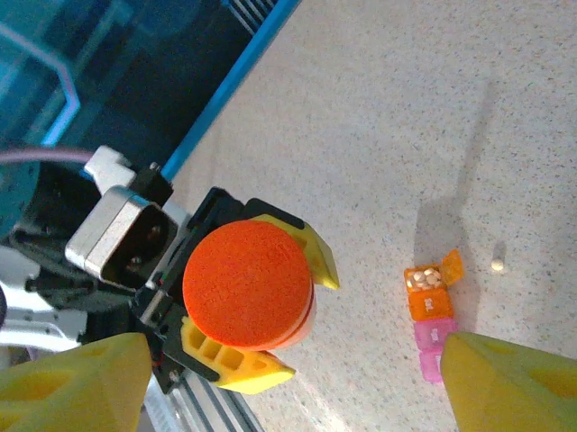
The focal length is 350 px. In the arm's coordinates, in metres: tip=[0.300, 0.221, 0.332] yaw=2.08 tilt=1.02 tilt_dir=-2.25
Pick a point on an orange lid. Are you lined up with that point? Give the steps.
Orange lid: pixel (247, 283)
Where the gripper would land, going straight down: (469, 376)
Gap right in the image: about -0.031 m
Gap up in the image: about 0.026 m
Image right, in the arm's axes = (cos(yaw), sin(yaw)) = (cos(2.08), sin(2.08)) = (-0.487, 0.873)
Image up, in the arm's axes = (-sin(yaw), cos(yaw)) = (-0.873, -0.487)
Move = gap right * image right + gap up * image up = -0.031 * (-0.487, 0.873) + 0.026 * (-0.873, -0.487) = (-0.008, -0.040) m
Target = tip + move = (0.300, 0.221) + (-0.008, -0.040) = (0.292, 0.181) m
Length of the move = sqrt((-0.008)^2 + (-0.040)^2) = 0.041 m
Lined up (within 0.02 m)? 0.041 >= 0.02, so no
